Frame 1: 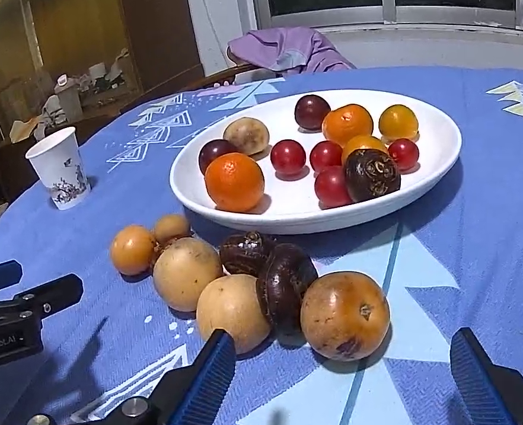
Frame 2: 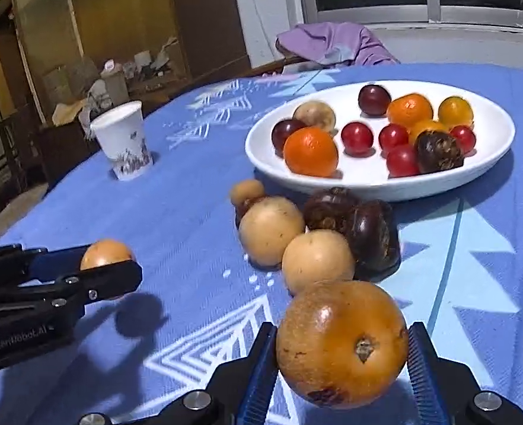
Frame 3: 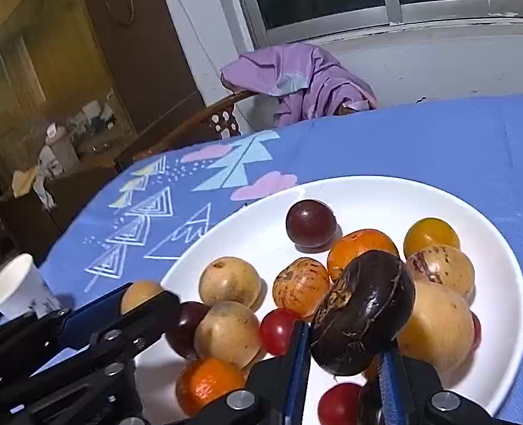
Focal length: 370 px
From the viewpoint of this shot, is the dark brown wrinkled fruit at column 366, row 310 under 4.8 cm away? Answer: no
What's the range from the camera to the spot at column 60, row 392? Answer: roughly 9.9 cm
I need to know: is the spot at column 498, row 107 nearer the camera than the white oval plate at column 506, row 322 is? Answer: no
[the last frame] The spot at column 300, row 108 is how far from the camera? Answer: roughly 101.4 cm
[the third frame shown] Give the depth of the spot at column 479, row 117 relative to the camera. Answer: roughly 37.4 cm
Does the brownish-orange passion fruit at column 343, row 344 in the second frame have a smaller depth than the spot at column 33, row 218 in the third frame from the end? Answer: yes
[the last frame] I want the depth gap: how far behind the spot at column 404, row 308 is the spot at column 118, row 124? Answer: roughly 122.2 cm
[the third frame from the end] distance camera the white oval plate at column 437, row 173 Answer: roughly 22.1 cm
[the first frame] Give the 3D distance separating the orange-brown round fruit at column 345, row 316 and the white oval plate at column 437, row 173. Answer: roughly 12.7 cm
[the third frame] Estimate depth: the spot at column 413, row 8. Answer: roughly 106.9 cm
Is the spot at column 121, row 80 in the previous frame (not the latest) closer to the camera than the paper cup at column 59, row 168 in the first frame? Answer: no
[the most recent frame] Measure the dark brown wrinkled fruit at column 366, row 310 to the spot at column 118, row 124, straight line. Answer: roughly 141.2 cm
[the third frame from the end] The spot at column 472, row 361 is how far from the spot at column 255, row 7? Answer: roughly 163.4 cm
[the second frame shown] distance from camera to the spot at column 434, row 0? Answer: roughly 115.5 cm
